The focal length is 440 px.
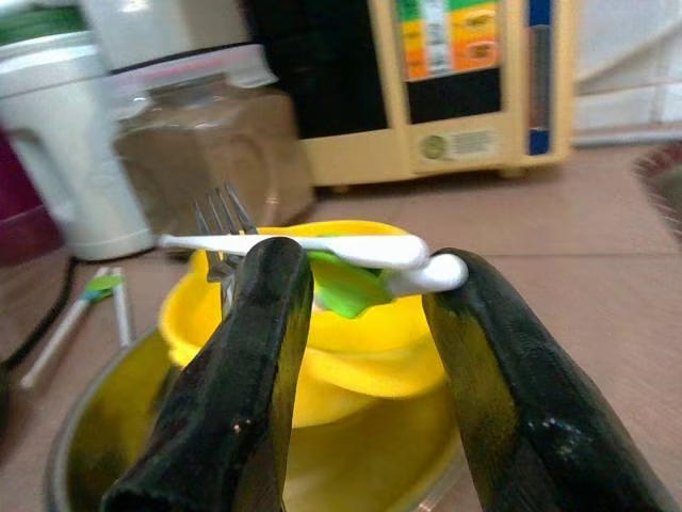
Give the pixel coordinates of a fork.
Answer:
[221,210]

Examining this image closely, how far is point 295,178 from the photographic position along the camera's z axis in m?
0.350

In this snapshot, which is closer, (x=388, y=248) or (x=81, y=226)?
(x=388, y=248)

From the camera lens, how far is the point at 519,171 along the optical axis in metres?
0.363

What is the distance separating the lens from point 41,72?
0.315m

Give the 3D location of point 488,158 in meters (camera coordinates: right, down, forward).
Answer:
(0.111, -0.075, 0.332)

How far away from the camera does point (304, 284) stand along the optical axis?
8.6cm

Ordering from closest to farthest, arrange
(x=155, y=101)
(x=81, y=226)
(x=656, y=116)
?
(x=155, y=101), (x=81, y=226), (x=656, y=116)

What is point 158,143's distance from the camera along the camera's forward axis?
29.3 centimetres

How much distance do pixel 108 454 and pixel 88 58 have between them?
29.4 cm

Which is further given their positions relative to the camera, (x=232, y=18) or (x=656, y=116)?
(x=656, y=116)

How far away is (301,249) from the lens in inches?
3.64

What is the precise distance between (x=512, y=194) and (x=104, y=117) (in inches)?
12.75

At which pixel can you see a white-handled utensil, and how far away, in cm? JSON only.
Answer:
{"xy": [319, 249], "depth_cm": 10.3}

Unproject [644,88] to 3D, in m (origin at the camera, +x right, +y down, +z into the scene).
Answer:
(0.291, -0.162, 0.415)

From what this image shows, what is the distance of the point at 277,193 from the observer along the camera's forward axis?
1.079 feet

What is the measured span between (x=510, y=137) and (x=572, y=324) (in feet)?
0.559

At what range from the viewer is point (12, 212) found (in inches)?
15.86
